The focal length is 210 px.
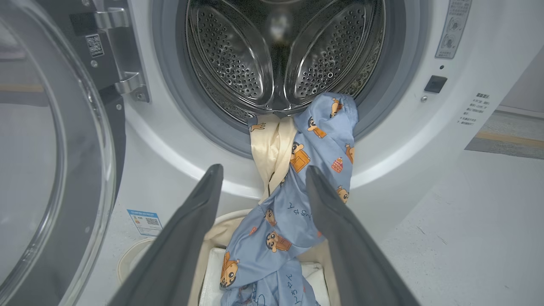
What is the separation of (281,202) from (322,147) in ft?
0.41

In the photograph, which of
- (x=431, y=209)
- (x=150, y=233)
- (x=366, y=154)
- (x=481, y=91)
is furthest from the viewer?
(x=431, y=209)

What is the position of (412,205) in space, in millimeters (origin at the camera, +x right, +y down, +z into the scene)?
(280, 117, 409)

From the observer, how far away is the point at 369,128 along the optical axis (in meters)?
0.32

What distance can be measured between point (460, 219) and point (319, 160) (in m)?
0.75

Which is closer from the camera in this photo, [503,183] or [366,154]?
[366,154]

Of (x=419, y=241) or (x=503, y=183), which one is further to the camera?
(x=503, y=183)

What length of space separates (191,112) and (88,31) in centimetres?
14.7

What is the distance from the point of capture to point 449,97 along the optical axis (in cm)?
27.7

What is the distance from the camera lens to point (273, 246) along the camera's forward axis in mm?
372

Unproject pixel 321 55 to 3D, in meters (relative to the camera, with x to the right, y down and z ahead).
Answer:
(0.145, -0.270, 0.603)

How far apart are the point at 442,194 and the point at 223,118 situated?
901mm

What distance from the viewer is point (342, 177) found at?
319 millimetres

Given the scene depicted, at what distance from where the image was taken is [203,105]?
1.063 ft

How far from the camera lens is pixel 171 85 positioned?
0.943 feet

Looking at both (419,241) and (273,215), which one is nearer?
(273,215)

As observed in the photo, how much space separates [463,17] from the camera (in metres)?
0.22

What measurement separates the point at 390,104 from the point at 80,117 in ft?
1.19

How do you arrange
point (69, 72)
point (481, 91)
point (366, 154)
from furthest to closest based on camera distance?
point (366, 154) → point (481, 91) → point (69, 72)

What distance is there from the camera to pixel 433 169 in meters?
0.35

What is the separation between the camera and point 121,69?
25.0 cm

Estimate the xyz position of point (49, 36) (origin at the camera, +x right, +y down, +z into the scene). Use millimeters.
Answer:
(-184, -92, 158)

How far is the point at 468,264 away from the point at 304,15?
0.84m
